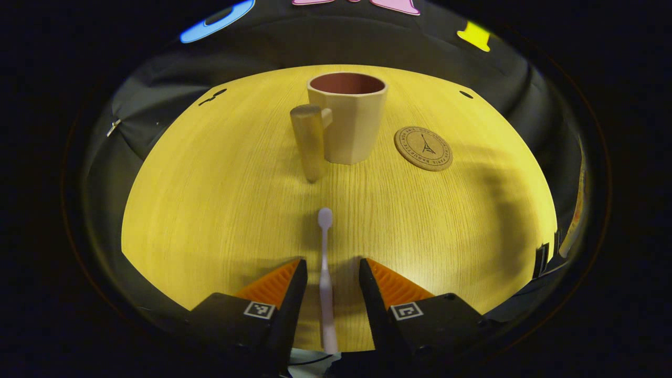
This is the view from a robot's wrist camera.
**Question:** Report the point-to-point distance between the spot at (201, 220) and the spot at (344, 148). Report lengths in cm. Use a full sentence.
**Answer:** The 3D distance between the spot at (201, 220) and the spot at (344, 148) comes to 19.7 cm.

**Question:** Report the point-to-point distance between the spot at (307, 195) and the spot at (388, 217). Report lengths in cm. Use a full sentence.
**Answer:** The 3D distance between the spot at (307, 195) and the spot at (388, 217) comes to 8.6 cm.

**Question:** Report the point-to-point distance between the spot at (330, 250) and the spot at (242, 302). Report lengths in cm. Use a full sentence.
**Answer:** The 3D distance between the spot at (330, 250) and the spot at (242, 302) comes to 9.5 cm.

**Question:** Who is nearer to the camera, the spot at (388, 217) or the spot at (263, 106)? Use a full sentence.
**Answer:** Of the spot at (388, 217) and the spot at (263, 106), the camera is closer to the spot at (388, 217).

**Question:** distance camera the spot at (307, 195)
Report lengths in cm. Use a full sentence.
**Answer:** Relative to the camera, the spot at (307, 195) sits at a depth of 17.3 cm.

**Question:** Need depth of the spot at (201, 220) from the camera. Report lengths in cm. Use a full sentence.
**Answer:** Looking through the camera, the spot at (201, 220) is about 15.9 cm away.

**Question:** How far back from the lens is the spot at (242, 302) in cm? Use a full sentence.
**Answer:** The spot at (242, 302) sits 6.3 cm from the camera.

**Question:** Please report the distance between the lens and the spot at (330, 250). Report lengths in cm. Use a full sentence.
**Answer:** From where the picture was taken, the spot at (330, 250) is about 14.6 cm away.

